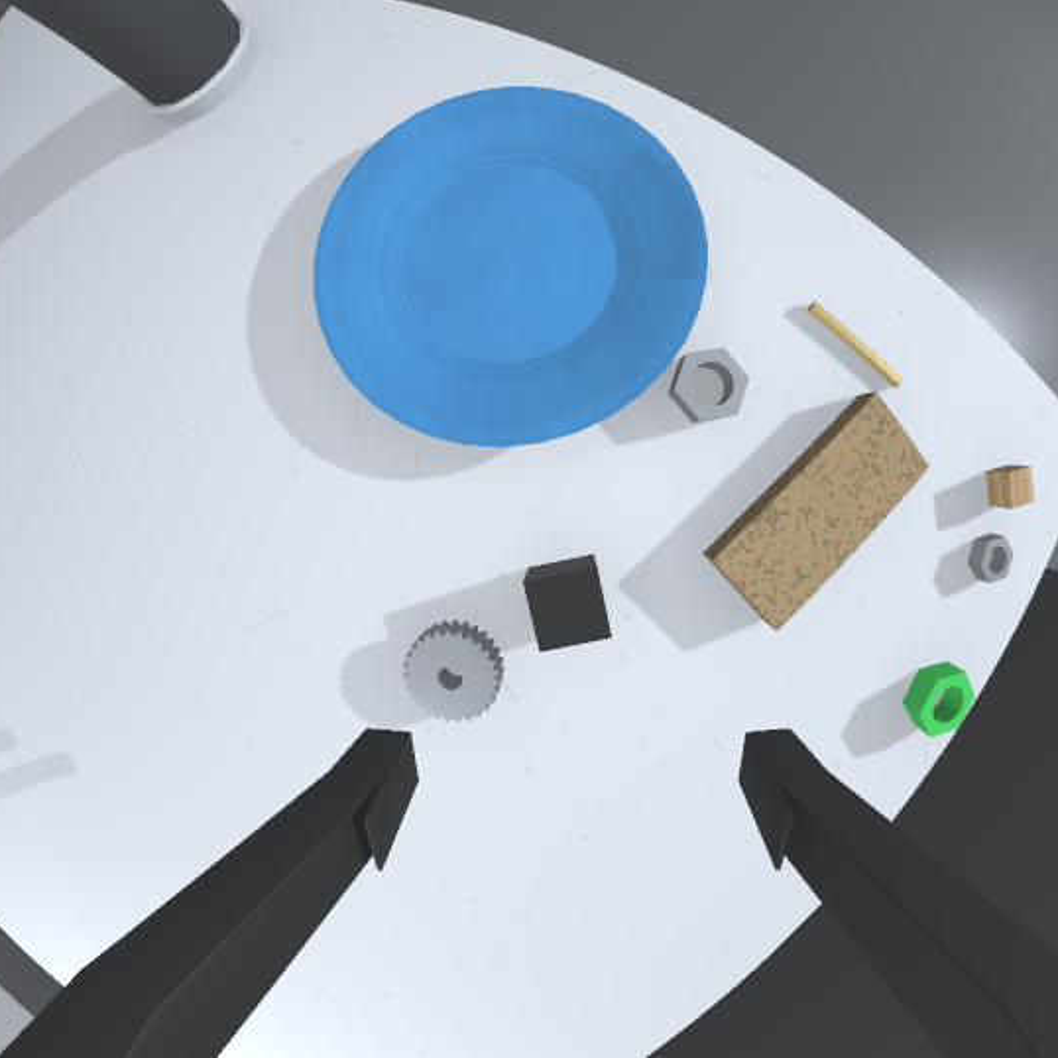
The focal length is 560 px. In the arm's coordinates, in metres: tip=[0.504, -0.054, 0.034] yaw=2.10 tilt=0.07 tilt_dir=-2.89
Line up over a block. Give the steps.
Block: at (567, 602)
Going straight down, the gripper lands at: (572, 604)
Gap right in the picture: about -0.002 m
Gap up in the picture: about 0.000 m
Picture right, in the arm's axes = (cos(yaw), sin(yaw)) = (cos(2.10), sin(2.10)) = (-0.505, 0.863)
Picture up, in the arm's axes = (-sin(yaw), cos(yaw)) = (-0.863, -0.505)
Move = gap right * picture right + gap up * picture up = -0.002 * (-0.505, 0.863) + 0.000 * (-0.863, -0.505) = (0.001, -0.002) m
New position = tip + move = (0.504, -0.054) + (0.001, -0.002) = (0.505, -0.056) m
Length of the move = sqrt(0.001^2 + (-0.002)^2) = 0.002 m
Already lined up (within 0.02 m)? 0.002 < 0.02, so yes
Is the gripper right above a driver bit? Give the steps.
Driver bit: at (854, 343)
Going straight down, the gripper lands at: (572, 604)
Gap right in the picture: about 0.145 m
Gap up in the picture: about 0.127 m
Picture right, in the arm's axes = (cos(yaw), sin(yaw)) = (cos(2.10), sin(2.10)) = (-0.505, 0.863)
Picture up, in the arm's axes = (-sin(yaw), cos(yaw)) = (-0.863, -0.505)
Move = gap right * picture right + gap up * picture up = 0.145 * (-0.505, 0.863) + 0.127 * (-0.863, -0.505) = (-0.183, 0.061) m
New position = tip + move = (0.504, -0.054) + (-0.183, 0.061) = (0.321, 0.007) m
Length of the move = sqrt((-0.183)^2 + 0.061^2) = 0.193 m
Lined up (within 0.02 m)? 0.193 >= 0.02, so no
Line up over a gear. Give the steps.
Gear: at (449, 685)
Going straight down, the gripper lands at: (572, 604)
Gap right in the picture: about -0.061 m
Gap up in the picture: about -0.048 m
Picture right, in the arm's axes = (cos(yaw), sin(yaw)) = (cos(2.10), sin(2.10)) = (-0.505, 0.863)
Picture up, in the arm's axes = (-sin(yaw), cos(yaw)) = (-0.863, -0.505)
Move = gap right * picture right + gap up * picture up = -0.061 * (-0.505, 0.863) + (-0.048) * (-0.863, -0.505) = (0.072, -0.028) m
New position = tip + move = (0.504, -0.054) + (0.072, -0.028) = (0.576, -0.082) m
Length of the move = sqrt(0.072^2 + (-0.028)^2) = 0.077 m
Already lined up (within 0.02 m)? 0.077 >= 0.02, so no
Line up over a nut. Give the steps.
Nut: at (722, 370)
Going straight down, the gripper lands at: (572, 604)
Gap right in the picture: about 0.071 m
Gap up in the picture: about 0.106 m
Picture right, in the arm's axes = (cos(yaw), sin(yaw)) = (cos(2.10), sin(2.10)) = (-0.505, 0.863)
Picture up, in the arm's axes = (-sin(yaw), cos(yaw)) = (-0.863, -0.505)
Move = gap right * picture right + gap up * picture up = 0.071 * (-0.505, 0.863) + 0.106 * (-0.863, -0.505) = (-0.127, 0.008) m
New position = tip + move = (0.504, -0.054) + (-0.127, 0.008) = (0.377, -0.046) m
Length of the move = sqrt((-0.127)^2 + 0.008^2) = 0.127 m
Already lined up (within 0.02 m)? 0.127 >= 0.02, so no
